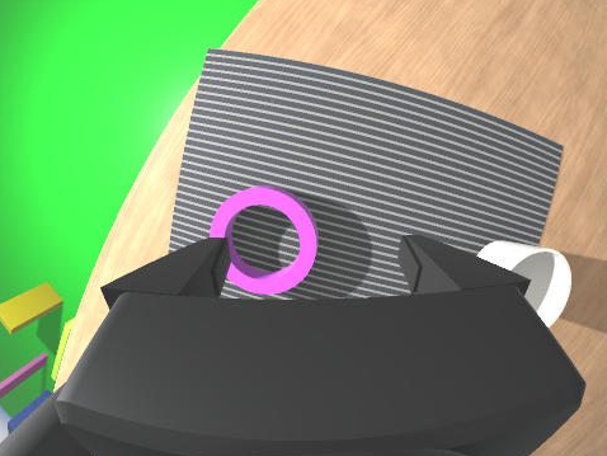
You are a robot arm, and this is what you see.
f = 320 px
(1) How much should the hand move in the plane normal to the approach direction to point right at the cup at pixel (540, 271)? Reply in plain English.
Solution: 0.239 meters to the right and 0.092 meters down.
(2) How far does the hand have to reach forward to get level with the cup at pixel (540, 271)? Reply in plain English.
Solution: Roughly 0.087 meters.
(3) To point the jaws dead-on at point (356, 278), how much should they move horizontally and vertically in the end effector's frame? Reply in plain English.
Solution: Roughly 0.051 meters to the right and 0.126 meters down.
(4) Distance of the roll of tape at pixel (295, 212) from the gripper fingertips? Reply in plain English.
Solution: Roughly 0.155 meters.
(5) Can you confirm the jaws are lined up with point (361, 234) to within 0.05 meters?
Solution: no
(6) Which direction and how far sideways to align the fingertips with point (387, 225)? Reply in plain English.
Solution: Something like 0.080 meters to the right.
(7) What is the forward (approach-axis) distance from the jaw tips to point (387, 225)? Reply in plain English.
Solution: Roughly 0.154 meters ahead of the tips.
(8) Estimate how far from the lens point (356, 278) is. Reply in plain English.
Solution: Estimated at 0.322 meters.
